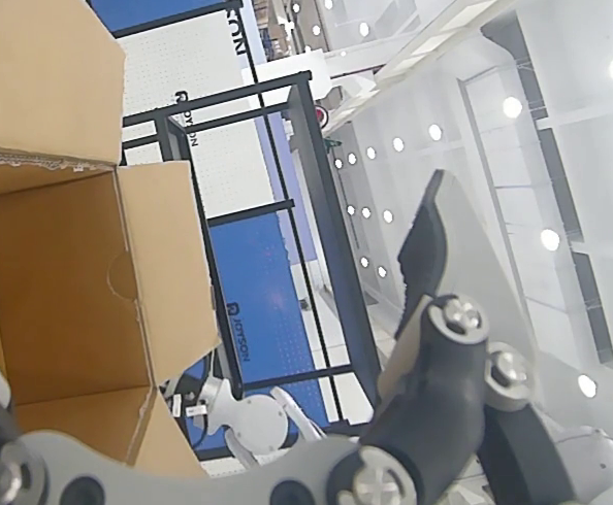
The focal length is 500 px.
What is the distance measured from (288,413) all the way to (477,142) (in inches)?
210.40

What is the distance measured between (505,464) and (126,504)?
5.7 cm

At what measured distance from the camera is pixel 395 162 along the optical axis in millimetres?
6407

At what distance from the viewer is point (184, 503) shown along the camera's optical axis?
64mm

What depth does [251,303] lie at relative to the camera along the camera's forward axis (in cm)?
311.1

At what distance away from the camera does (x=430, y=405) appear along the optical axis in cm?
7.8

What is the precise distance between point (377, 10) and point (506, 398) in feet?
19.87

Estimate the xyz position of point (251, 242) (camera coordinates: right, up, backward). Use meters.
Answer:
(-0.330, 0.055, -3.069)

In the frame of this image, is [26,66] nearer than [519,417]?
No

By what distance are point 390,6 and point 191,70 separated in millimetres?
3262

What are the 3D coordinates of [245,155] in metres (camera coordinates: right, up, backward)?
(-0.367, 0.597, -3.060)

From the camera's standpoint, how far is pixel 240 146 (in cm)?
304.9

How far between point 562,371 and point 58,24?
579.0cm

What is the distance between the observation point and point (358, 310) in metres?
1.20

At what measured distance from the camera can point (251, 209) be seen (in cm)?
305.6

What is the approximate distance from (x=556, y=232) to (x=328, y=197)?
4.75 m

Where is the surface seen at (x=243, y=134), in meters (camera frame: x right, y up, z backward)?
(-0.378, 0.725, -3.036)

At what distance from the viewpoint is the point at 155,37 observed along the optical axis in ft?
9.65

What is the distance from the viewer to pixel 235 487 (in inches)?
2.65
